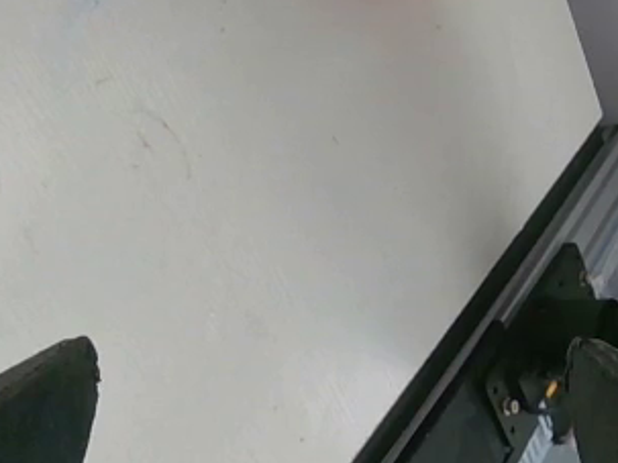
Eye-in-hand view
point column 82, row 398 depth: 0.14 meters
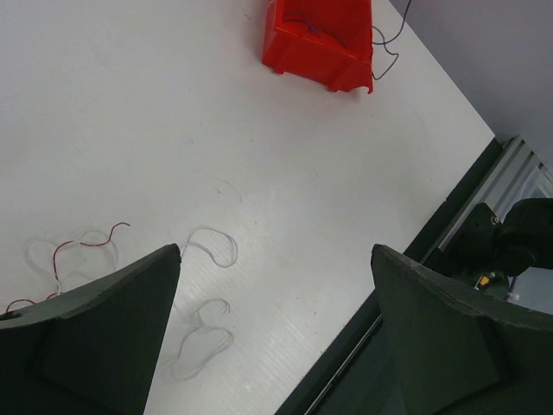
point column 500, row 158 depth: 0.63 meters
